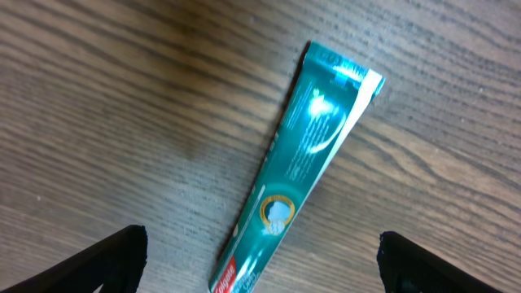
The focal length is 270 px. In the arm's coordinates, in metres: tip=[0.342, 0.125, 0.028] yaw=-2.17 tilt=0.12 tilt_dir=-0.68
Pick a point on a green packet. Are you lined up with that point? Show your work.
Green packet: pixel (337, 86)
Spot straight below the gripper: (258, 211)
Error right in the picture ≈ 0.031 m
Error up in the picture ≈ 0.052 m
Picture right, in the arm's axes = (cos(yaw), sin(yaw)) = (cos(-2.17), sin(-2.17)) = (-0.564, -0.826)
Picture up, in the arm's axes = (-sin(yaw), cos(yaw)) = (0.826, -0.564)
Move = error right * picture right + error up * picture up = 0.031 * (-0.564, -0.826) + 0.052 * (0.826, -0.564) = (0.025, -0.055) m
Target = tip + move = (0.342, 0.125) + (0.025, -0.055) = (0.367, 0.070) m
Length of the move = sqrt(0.025^2 + (-0.055)^2) = 0.060 m
Lined up (within 0.02 m)? 0.060 >= 0.02, so no
